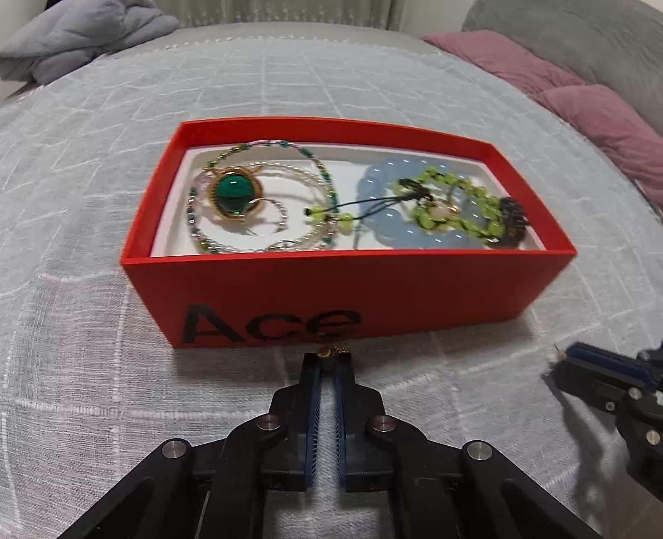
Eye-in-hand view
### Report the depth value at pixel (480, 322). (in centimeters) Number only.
13.0

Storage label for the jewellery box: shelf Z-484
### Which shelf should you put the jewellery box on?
Shelf Z-484

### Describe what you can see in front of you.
An open red box with a white interior sits on a light grey woven cover, holding beaded bracelets and other jewellery, including a piece with a round green stone. Black gripper jaws reach in from the bottom edge, and another dark gripper part is visible at the right. Grey and pink fabric or cushions lie in the background.

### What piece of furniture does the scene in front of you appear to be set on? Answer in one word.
Bed

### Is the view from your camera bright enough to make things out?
Yes, the scene is lit well enough to see the main objects clearly.

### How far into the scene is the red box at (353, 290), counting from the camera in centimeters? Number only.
9.4

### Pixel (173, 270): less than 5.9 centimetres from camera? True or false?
false

